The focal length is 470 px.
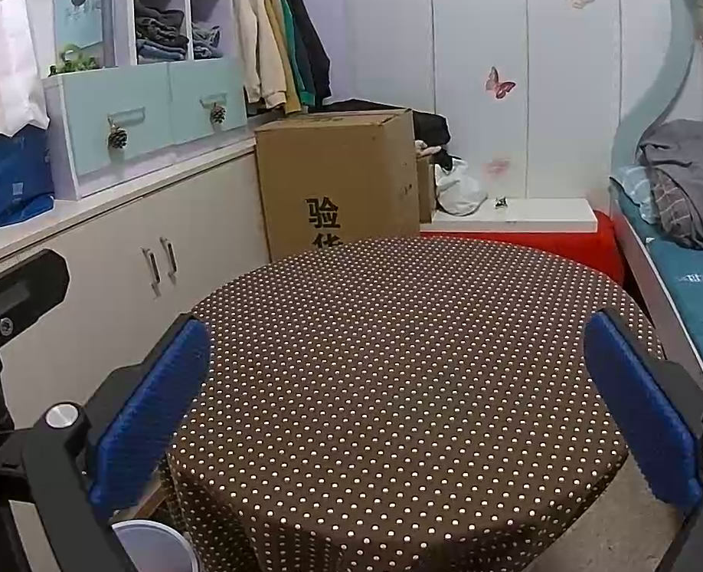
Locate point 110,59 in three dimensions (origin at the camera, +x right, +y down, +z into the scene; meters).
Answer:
(-0.653, -0.552, 1.029)

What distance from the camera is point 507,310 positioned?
54.2 centimetres

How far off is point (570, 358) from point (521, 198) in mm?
1627

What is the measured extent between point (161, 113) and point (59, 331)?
666mm

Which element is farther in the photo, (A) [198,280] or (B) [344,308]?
(A) [198,280]

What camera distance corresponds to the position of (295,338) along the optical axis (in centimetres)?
54.0

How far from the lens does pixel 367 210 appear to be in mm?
1431

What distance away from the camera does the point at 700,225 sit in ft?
3.690

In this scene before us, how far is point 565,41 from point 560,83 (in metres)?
0.178

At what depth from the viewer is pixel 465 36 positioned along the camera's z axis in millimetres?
1722

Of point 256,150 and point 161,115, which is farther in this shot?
point 256,150

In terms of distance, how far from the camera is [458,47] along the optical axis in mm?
1752

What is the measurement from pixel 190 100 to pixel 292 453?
1206 mm

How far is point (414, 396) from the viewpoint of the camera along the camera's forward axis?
425mm

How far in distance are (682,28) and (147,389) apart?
84.43 inches

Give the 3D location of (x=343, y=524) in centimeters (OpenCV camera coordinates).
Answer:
(-0.9, 16.9, 30.3)

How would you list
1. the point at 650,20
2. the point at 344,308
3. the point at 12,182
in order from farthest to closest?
1. the point at 650,20
2. the point at 12,182
3. the point at 344,308

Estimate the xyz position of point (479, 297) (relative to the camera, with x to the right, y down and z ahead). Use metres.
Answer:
(0.158, 0.018, 0.579)

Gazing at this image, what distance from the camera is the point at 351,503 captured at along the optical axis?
0.320 m

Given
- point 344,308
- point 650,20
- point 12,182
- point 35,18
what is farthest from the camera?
point 650,20

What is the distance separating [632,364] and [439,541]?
25.1 centimetres

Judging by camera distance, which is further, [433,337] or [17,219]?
[17,219]

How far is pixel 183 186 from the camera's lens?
1.186 meters
